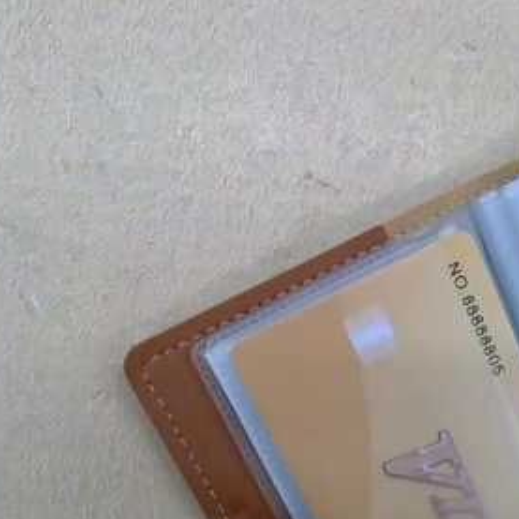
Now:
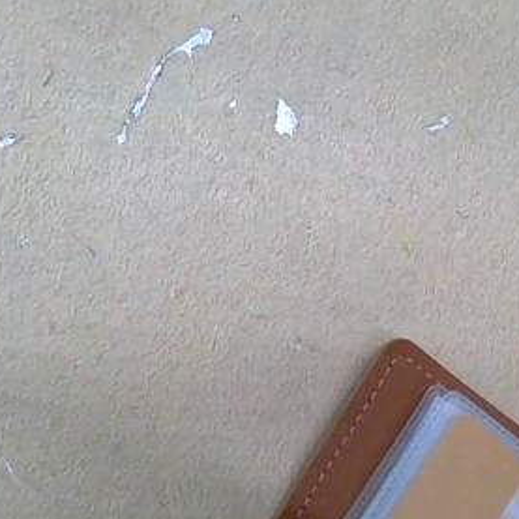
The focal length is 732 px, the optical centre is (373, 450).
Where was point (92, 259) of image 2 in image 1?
[100, 99]
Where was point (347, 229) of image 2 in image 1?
[351, 64]
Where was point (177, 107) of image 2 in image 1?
out of view
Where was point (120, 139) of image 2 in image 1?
out of view
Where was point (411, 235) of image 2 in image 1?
[417, 68]
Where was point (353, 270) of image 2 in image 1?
[359, 105]
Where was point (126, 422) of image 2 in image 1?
[144, 257]
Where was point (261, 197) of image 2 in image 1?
[261, 34]
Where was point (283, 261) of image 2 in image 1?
[288, 97]
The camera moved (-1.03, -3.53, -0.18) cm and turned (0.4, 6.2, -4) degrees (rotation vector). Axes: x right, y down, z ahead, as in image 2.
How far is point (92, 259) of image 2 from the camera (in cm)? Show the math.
Same point in image 1: (100, 99)
Lens distortion: small
Corrected for the turn = (100, 99) rotated by (-0.4, -6.2, 4) degrees = (34, 67)
Shift in y = 67 - 259 = -192 px
Pixels from centre = 67 - 450 = -383 px
Depth = (focal length * move down - pixels from centre * move ahead) / shift = (732 * (-3.53) - (-383) * (-0.18)) / (-192) = (-2583.96 - 68.94) / (-192) = -2652.9 / (-192) = 13.8 cm
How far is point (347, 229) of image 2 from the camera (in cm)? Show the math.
Same point in image 1: (351, 64)
Lens distortion: small
Corrected for the turn = (351, 64) rotated by (-0.4, -6.2, 4) degrees = (298, 64)
Shift in y = 64 - 229 = -165 px
Pixels from centre = 64 - 450 = -386 px
Depth = (focal length * move down - pixels from centre * move ahead) / shift = (732 * (-3.53) - (-386) * (-0.18)) / (-165) = (-2583.96 - 69.48) / (-165) = -2653.44 / (-165) = 16.1 cm
